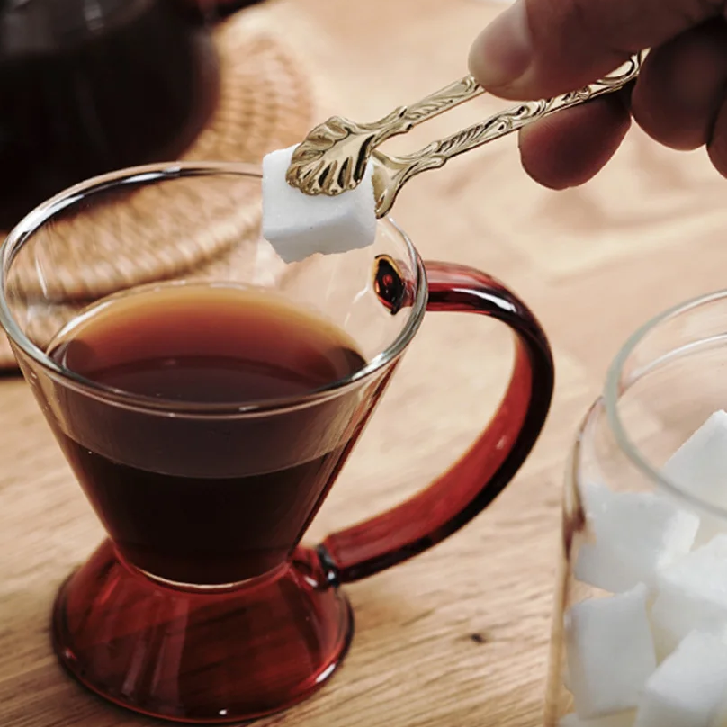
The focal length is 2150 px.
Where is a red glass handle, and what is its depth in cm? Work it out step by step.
Location: (477, 460)
Edges: (350, 581), (525, 306)
Size in the image = √((525 - 350)² + (581 - 306)²) = 326 px
True size ≈ 6.1 cm
Depth = focal length · true size / size in the image = 2150 · 6.1 / 326 = 40.2 cm
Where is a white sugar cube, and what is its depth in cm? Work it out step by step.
Location: (609, 652)
Edges: (598, 715), (618, 595)
Size in the image = √((618 - 598)² + (715 - 595)²) = 122 px
True size ≈ 2.0 cm
Depth = focal length · true size / size in the image = 2150 · 2.0 / 122 = 35.2 cm
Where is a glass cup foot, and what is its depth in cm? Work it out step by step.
Location: (201, 641)
Edges: (52, 635), (346, 646)
Size in the image = √((346 - 52)² + (646 - 635)²) = 294 px
True size ≈ 5.5 cm
Depth = focal length · true size / size in the image = 2150 · 5.5 / 294 = 40.2 cm
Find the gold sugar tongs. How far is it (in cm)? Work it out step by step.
Location: (359, 142)
Edges: (286, 177), (637, 72)
Size in the image = √((637 - 286)² + (177 - 72)²) = 366 px
True size ≈ 6.3 cm
Depth = focal length · true size / size in the image = 2150 · 6.3 / 366 = 37.0 cm
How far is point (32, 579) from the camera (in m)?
0.423
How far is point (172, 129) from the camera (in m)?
0.521
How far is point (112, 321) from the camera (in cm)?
41.1
